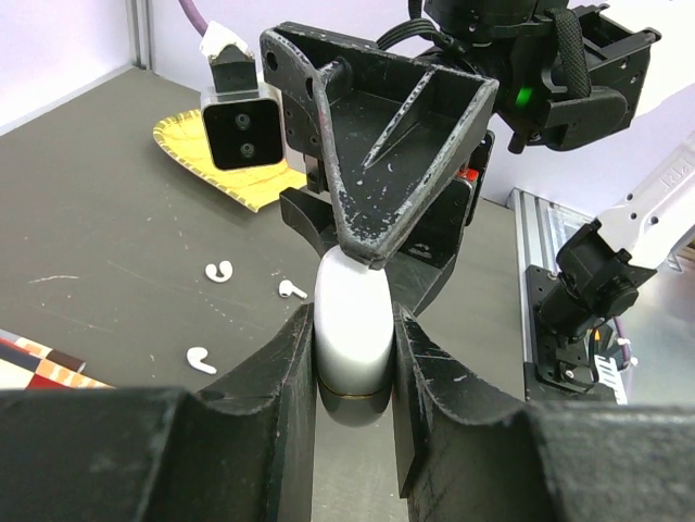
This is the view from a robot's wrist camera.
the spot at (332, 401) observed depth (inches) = 4.6
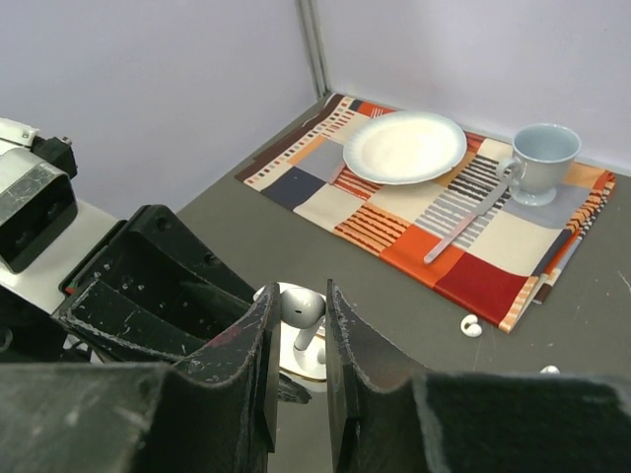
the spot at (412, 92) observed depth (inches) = 31.2
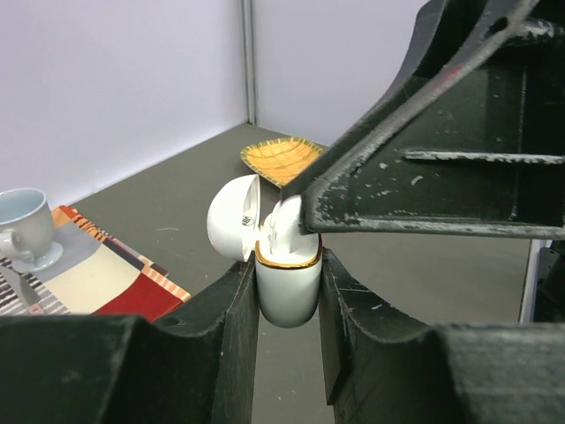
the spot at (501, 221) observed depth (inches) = 4.4
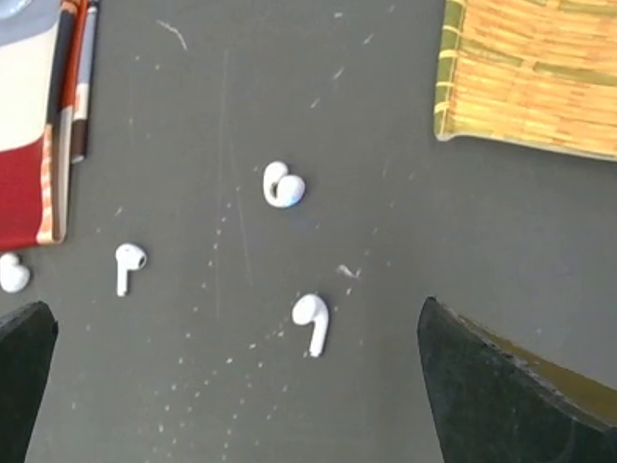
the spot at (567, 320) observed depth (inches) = 11.5
